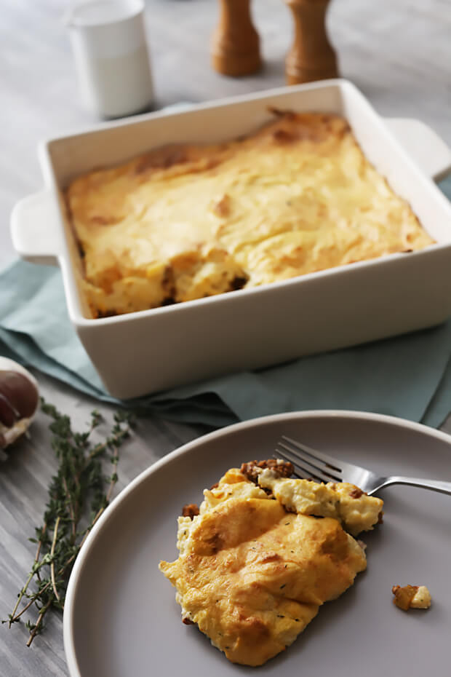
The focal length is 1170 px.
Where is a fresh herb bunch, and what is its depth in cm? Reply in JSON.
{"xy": [68, 510], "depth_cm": 63.2}
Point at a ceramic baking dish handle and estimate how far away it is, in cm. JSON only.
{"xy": [37, 228], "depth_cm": 72.4}
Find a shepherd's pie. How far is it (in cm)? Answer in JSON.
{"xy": [235, 215], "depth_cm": 74.9}
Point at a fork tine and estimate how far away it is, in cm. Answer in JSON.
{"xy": [309, 460], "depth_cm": 60.8}
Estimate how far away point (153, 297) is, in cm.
72.3
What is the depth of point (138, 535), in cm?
59.3
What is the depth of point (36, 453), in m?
0.678
